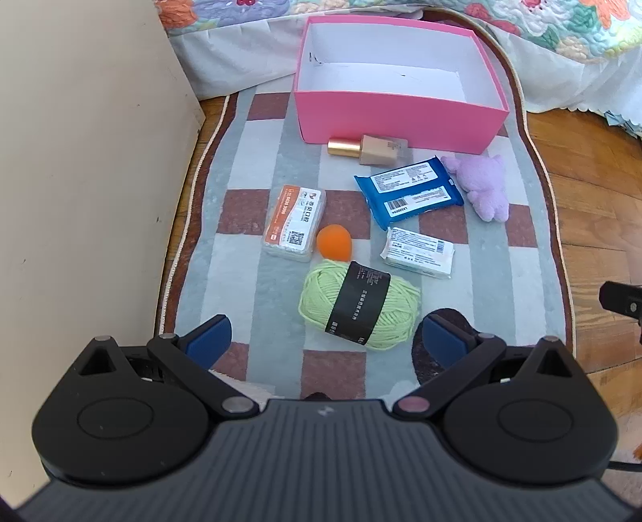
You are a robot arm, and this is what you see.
Work out how far pixel [96, 320] is from the camera's viewpoint. Measure in m. Number only.
Answer: 0.228
Find the orange sponge and give the pixel. Don't guess: give absent if it isn't shown.
Answer: [334, 241]
Need depth of the purple plush toy from the camera. Measure in m. Number only. Don't guess: give absent if it isn't shown.
Answer: 0.352
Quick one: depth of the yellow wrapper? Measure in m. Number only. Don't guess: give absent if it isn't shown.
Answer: absent
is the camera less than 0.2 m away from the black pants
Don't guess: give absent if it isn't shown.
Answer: absent
Find the foundation bottle. Give the pixel, then the depth in m. Don't guess: give absent if it isn't shown.
Answer: [369, 148], 0.378 m
